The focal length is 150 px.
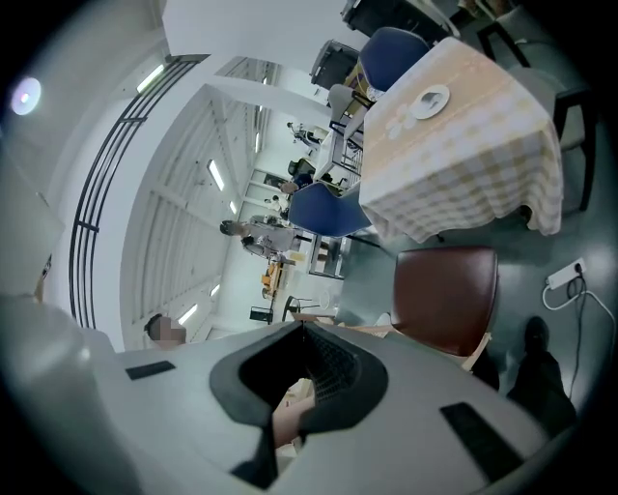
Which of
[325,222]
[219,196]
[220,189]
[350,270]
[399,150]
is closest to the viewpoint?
[399,150]

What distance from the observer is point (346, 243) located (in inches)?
68.80

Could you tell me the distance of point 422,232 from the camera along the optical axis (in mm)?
562

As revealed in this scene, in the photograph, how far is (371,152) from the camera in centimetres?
53.2

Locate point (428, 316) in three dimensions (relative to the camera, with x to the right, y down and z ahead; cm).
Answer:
(43.8, 23.4, 39.8)

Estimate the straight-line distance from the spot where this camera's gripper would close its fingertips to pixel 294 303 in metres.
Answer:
2.731

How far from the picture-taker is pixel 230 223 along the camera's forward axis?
5.302 feet

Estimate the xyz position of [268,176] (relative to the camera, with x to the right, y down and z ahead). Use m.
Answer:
(-1.232, -2.572, 4.676)

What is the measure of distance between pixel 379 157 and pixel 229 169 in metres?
4.828

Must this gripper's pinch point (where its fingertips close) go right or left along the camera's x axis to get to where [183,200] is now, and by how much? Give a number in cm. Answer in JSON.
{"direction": "left", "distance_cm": 195.1}

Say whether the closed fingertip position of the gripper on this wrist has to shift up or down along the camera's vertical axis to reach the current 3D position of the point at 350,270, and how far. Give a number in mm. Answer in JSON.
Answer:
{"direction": "down", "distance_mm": 165}

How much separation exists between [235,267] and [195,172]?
3.176m

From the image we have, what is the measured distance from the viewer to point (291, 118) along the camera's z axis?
4.011 metres

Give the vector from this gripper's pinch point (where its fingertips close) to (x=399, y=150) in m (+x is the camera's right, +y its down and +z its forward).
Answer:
(0.324, -0.388, 0.273)

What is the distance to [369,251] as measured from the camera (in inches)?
52.07

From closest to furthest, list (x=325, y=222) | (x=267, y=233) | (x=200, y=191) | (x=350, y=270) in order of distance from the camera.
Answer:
1. (x=325, y=222)
2. (x=350, y=270)
3. (x=267, y=233)
4. (x=200, y=191)

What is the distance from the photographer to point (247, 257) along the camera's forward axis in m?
4.727

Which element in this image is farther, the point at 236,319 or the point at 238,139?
the point at 236,319

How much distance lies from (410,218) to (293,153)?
5413 mm

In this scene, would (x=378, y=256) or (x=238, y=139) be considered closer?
(x=378, y=256)

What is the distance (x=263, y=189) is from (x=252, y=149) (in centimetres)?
146.3

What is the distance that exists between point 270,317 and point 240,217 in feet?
12.438

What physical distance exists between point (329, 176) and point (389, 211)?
2.236 metres

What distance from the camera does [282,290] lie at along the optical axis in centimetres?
525.3

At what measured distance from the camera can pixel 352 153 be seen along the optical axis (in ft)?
7.354

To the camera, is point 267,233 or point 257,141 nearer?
point 267,233

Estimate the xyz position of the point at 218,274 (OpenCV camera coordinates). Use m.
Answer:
(-2.883, 0.795, 4.475)
